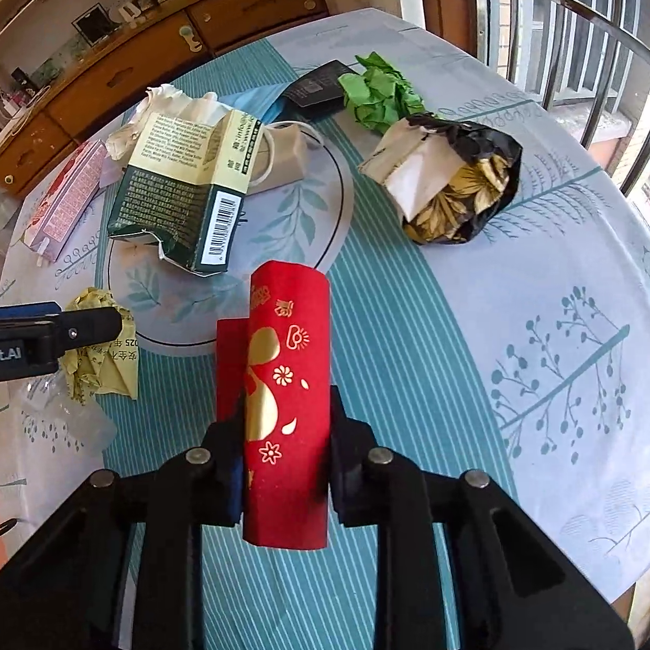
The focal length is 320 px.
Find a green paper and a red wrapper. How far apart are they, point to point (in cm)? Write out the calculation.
Green paper: pixel (379, 96), depth ≈ 15.3 cm
Red wrapper: pixel (286, 378), depth ≈ 9.1 cm
Gap in the image plane ≈ 15.2 cm
Depth gap = 15.3 - 9.1 = 6.2 cm
Straight-line distance = sqrt(gap in the image plane^2 + depth gap^2) = sqrt(15.2^2 + 6.2^2) = 16.4 cm
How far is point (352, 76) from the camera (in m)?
0.148
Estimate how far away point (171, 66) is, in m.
0.648
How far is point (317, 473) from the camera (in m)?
0.084
